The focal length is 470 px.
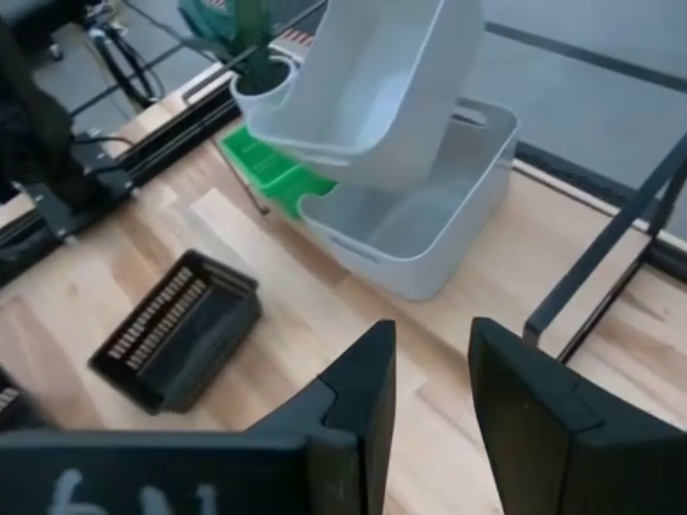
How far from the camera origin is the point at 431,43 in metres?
0.318

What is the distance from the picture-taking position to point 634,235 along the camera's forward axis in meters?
0.404

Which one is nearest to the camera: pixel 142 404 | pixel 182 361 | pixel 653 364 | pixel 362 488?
pixel 362 488

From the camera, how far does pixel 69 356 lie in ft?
1.898

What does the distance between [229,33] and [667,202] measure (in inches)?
21.58

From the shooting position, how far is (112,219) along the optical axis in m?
0.712

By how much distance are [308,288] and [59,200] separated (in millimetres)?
438

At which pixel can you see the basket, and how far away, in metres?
(371, 72), 0.446 metres

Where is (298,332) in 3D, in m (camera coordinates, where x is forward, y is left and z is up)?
(0.505, 0.047, -0.080)

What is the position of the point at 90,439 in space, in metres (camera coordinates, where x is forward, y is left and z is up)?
(0.037, 0.019, -0.014)

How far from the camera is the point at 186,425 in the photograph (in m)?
0.480

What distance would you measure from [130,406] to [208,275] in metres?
0.161

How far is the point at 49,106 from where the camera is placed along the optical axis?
0.597 meters

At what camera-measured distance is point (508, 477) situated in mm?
77

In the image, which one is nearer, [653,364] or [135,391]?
[653,364]

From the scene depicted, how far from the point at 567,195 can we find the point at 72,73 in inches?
129.13

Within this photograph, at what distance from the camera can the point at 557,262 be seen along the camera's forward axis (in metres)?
0.413

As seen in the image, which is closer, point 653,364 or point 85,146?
point 653,364
